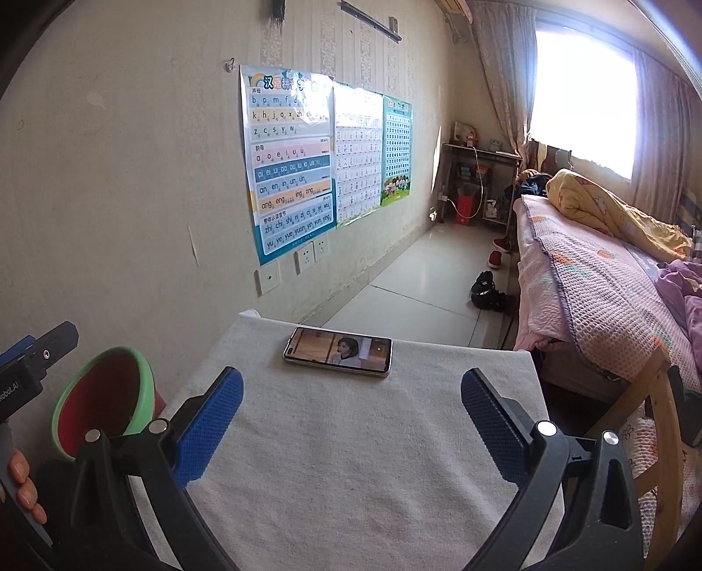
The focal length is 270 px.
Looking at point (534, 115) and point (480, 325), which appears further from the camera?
point (534, 115)

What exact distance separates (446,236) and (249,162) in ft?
5.813

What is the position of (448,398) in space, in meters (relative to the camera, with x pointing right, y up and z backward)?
(0.132, -0.138, -0.334)

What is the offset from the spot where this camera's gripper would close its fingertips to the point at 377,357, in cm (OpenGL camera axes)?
(3.7, -5.3, -26.3)

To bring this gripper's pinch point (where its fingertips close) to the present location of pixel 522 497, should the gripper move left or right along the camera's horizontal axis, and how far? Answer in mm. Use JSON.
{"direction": "right", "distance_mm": 38}

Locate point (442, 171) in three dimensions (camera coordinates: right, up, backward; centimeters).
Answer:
(80.1, 109.6, -209.5)

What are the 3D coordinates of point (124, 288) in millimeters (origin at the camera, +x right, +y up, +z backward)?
(-487, 17, -426)

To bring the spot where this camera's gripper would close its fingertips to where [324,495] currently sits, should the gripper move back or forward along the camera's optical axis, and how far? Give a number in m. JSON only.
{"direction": "forward", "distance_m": 0.101}

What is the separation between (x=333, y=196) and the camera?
97.2 centimetres

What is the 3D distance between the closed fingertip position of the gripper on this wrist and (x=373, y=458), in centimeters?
20.5

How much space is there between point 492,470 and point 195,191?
0.746 metres

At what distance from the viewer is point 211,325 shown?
673mm

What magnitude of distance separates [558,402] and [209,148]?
1.010 meters

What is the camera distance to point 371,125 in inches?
40.10

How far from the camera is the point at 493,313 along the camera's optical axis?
119.1 centimetres

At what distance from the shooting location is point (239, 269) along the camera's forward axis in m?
0.709

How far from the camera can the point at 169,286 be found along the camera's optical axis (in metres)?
0.532

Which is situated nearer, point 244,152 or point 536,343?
point 536,343

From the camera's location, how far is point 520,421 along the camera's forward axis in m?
0.067

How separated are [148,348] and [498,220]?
2.543 meters

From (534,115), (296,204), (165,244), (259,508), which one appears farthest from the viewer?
(534,115)

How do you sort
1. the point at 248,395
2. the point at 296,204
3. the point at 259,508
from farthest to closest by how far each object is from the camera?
the point at 296,204 > the point at 248,395 > the point at 259,508

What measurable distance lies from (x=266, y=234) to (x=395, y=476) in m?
0.707

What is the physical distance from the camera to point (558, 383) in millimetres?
445

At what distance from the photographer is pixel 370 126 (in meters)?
1.017

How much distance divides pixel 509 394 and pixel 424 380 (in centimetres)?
13.2

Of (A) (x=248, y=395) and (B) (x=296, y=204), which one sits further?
(B) (x=296, y=204)
